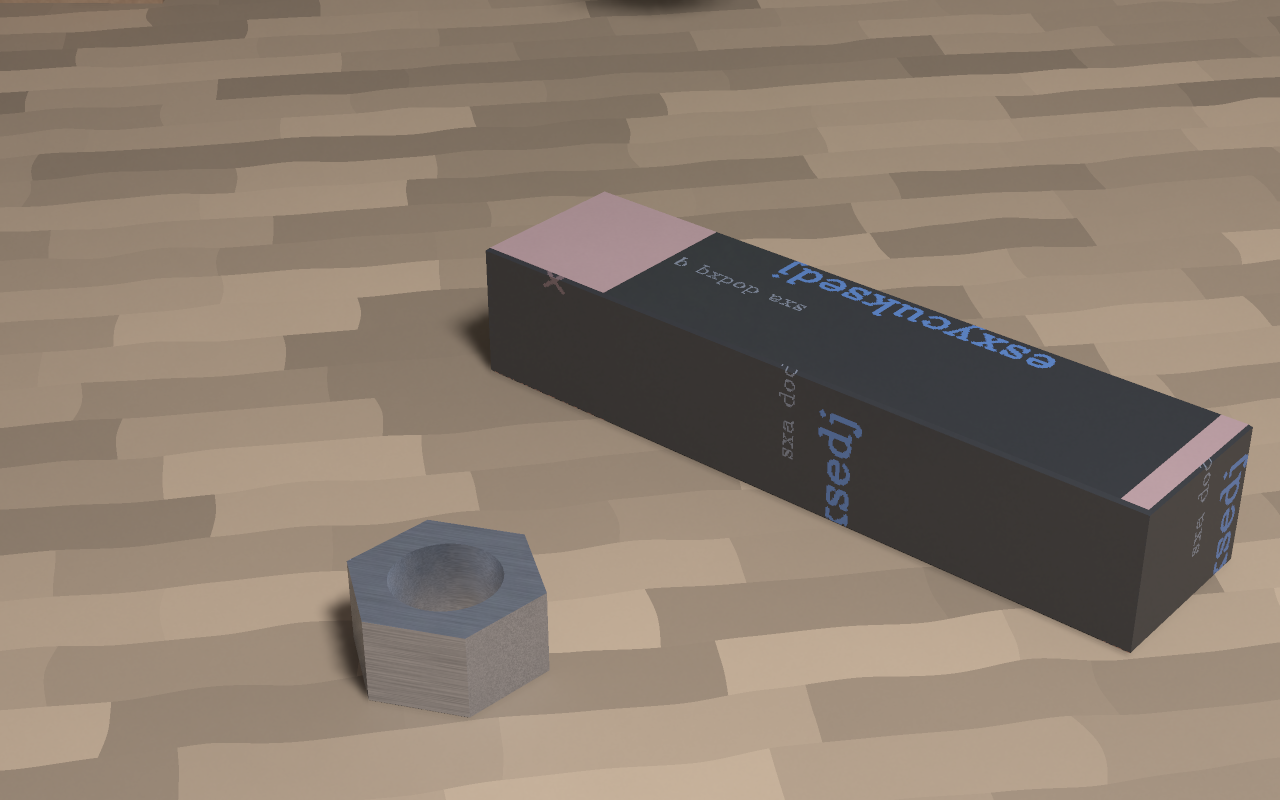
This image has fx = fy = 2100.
Q1. Please give distance of point (1028, 491) from the box near (876, 413). Measure in millimetres. Tell me briefly.
A1. Estimated: 40 mm.

Q2. How far is the nut near (448, 643) to point (1130, 620) in millimetres? Tell me briefly.
A2. About 144 mm, straight-line.

Q3. Between the box near (876, 413) and point (710, 222), which is further from where the shot was taken? Tell me briefly.
A3. Point (710, 222) is the more distant one.

Q4. Based on this photo, what's the distance between point (576, 381) and point (561, 381) in millimetres? Tell me briefly.
A4. Just about 6 mm.

Q5. What is the distance between the camera and the nut near (448, 643) in millimetres? Tell me briefly.
A5. I'd estimate 423 mm.

Q6. how far behind point (523, 769), depth-wise, is point (576, 381) in millimetres? Tell me briefly.
A6. Point (576, 381) is 116 mm farther back.

